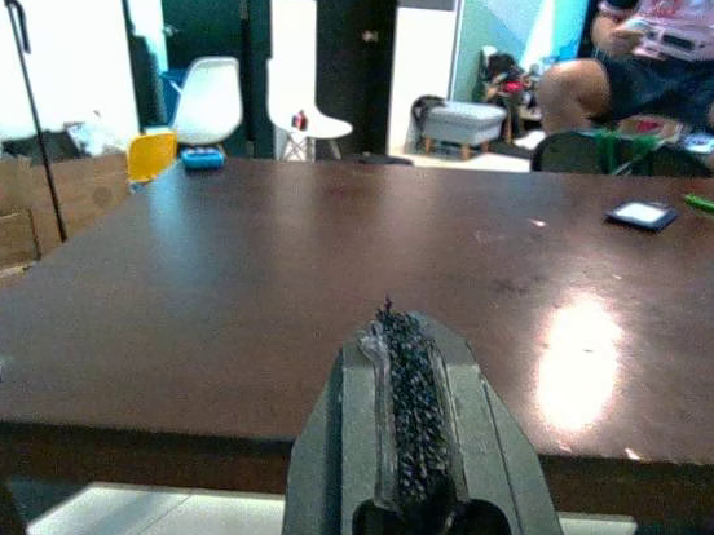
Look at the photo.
1. Could you figure out which of the seated person at (653, 44) and the point at (180, 166) is farther away? Tell me briefly.
The farther one is the seated person at (653, 44).
2. How far away from the viewer does the point at (655, 61) sit? Tell me briefly.
I'd say 132.7 cm.
3. Depth estimate for the point at (334, 173), please. Tell me briefly.
Estimated at 85.9 cm.
4. Along the viewing direction, how far away is the point at (479, 520)? Tell me briefly.
Roughly 6.9 cm from the viewpoint.
5. Could you estimate how far the point at (455, 188) is from the camera? Tell me briefly.
It's 81.5 cm away.
6. Which one's nearer, the point at (709, 173) or the point at (655, 418)? Tell me briefly.
The point at (655, 418) is nearer.
7. Give an estimate of the distance between the point at (655, 61) and the seated person at (653, 44). Tell me briefly.
Just about 4.0 cm.
